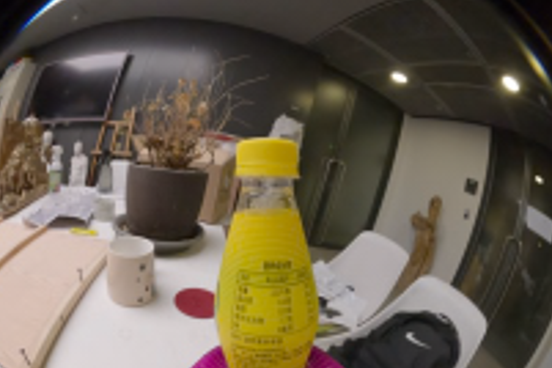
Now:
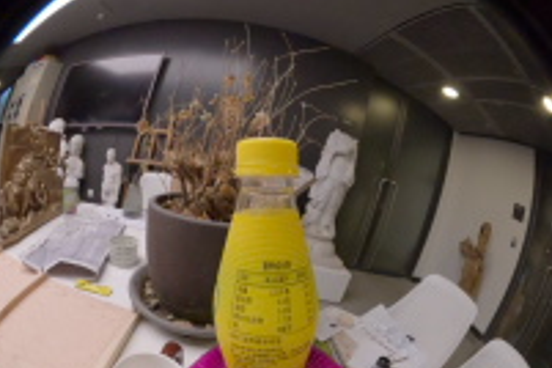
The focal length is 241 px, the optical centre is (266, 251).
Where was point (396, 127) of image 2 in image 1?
[344, 111]
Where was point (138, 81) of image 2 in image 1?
[104, 77]
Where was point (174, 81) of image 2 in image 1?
[137, 75]
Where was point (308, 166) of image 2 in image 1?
hidden
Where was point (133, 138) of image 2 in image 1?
[97, 131]
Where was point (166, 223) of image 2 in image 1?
[141, 173]
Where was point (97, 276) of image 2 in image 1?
[86, 225]
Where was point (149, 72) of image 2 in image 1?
[114, 69]
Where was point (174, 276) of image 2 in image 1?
[145, 208]
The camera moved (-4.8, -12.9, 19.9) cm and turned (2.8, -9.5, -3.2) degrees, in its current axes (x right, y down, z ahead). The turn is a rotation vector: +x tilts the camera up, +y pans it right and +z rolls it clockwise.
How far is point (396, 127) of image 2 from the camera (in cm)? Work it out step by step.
In image 1: (344, 111)
Lens distortion: too large to triangulate
Depth ≈ 255.2 cm
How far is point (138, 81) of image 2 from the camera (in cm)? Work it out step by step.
In image 1: (104, 77)
Lens distortion: too large to triangulate
Depth ≈ 176.1 cm
